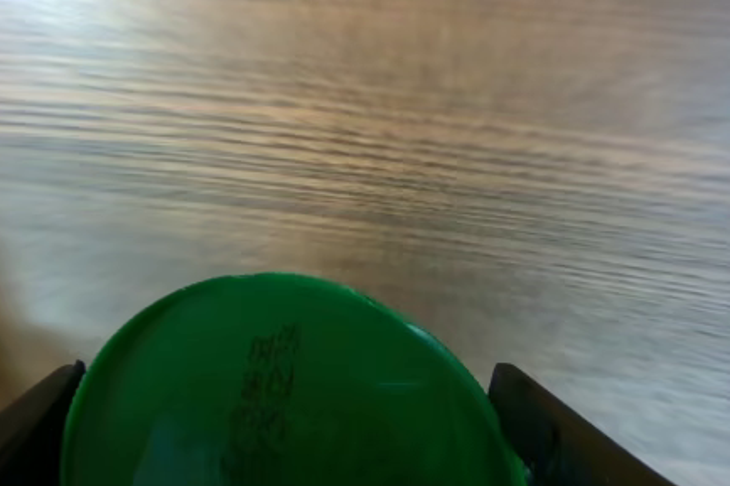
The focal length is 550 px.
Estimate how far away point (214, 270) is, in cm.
16.4
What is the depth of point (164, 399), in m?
0.072
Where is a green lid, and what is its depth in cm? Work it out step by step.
Position in the image: (267, 388)
Edge pixels: (81, 385), (477, 385)
Span in pixels = 477 - 81 = 396 px
Real span ≈ 5.6 cm
Distance = focal length · real span / span in pixels = 550 · 5.6 / 396 = 7.8 cm
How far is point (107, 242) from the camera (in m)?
0.165
